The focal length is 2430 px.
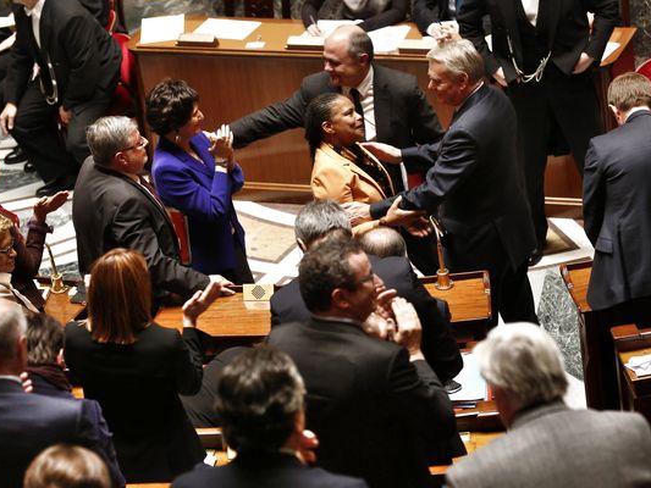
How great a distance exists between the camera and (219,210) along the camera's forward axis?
10.9 meters

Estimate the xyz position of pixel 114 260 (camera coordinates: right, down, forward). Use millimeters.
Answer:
(-670, 52, 7689)

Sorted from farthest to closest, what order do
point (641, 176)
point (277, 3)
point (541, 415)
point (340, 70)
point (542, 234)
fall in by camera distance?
point (277, 3), point (542, 234), point (340, 70), point (641, 176), point (541, 415)

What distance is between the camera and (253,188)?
16.1 meters

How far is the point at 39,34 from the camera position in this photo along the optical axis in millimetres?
15313

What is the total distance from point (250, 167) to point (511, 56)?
3.42 m

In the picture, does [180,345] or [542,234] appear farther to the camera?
[542,234]

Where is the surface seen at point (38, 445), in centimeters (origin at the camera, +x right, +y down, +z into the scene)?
(-80, 56, 678)

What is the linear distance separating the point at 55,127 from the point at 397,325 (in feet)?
30.2

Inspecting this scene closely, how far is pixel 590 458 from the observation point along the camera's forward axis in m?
5.70

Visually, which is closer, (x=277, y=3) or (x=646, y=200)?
(x=646, y=200)

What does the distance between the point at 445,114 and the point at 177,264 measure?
466cm

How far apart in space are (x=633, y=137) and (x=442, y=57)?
101 cm

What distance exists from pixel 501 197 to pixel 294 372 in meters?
4.86

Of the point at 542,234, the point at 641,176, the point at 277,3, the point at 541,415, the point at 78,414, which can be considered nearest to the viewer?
the point at 541,415

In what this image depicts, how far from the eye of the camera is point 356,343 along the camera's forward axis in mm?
6766

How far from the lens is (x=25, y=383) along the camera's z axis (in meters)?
7.06

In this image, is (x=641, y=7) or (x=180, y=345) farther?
(x=641, y=7)

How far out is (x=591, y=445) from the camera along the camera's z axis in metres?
5.72

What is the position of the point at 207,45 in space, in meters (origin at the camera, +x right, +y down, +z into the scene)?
(-0.76, -1.28, 15.66)

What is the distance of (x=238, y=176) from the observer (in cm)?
1123

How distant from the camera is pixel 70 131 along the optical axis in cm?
1559

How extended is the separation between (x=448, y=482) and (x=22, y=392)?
1.61m
